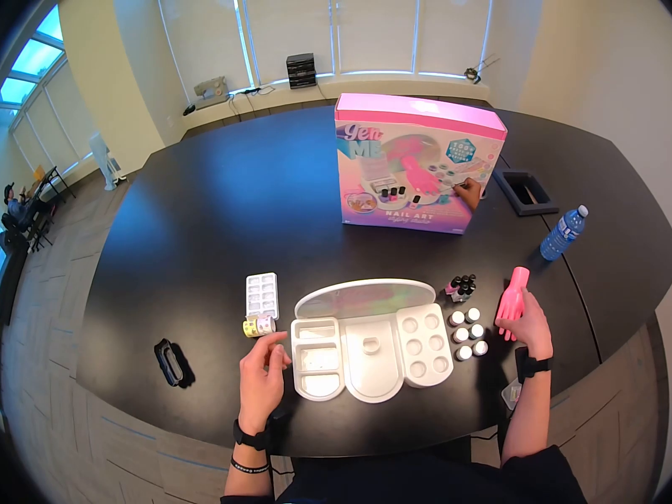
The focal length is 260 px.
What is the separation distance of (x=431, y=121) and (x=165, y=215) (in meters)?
2.510

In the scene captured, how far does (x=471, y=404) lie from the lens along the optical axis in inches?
15.50

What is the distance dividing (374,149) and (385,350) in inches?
14.37

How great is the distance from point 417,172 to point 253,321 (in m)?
0.434

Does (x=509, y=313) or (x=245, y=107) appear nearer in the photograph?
(x=509, y=313)

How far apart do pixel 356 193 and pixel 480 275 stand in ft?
1.161

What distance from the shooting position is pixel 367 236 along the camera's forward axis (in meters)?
0.631

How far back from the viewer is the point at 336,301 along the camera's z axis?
49.4cm

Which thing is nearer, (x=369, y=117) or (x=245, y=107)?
(x=369, y=117)

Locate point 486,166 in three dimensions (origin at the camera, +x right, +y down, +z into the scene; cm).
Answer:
(28.8, -16.4, 41.6)

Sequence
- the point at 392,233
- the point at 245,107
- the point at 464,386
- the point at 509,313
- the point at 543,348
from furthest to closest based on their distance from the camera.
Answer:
the point at 245,107
the point at 392,233
the point at 509,313
the point at 464,386
the point at 543,348

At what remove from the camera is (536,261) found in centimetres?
54.7

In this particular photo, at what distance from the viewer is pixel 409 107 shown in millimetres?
376

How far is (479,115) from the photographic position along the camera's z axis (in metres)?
0.363

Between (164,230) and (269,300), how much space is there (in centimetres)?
221.6

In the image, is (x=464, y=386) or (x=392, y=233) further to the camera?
(x=392, y=233)

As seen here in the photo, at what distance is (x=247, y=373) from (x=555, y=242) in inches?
29.40

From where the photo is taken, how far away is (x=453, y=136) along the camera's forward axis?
1.249ft

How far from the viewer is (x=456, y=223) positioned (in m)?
0.566

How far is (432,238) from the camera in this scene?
624mm

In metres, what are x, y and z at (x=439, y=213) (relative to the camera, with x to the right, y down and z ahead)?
(0.235, -0.088, 0.551)

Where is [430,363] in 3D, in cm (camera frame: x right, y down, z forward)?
(16.6, 20.0, 40.9)

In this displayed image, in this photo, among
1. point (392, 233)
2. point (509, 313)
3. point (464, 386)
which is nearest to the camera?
point (464, 386)
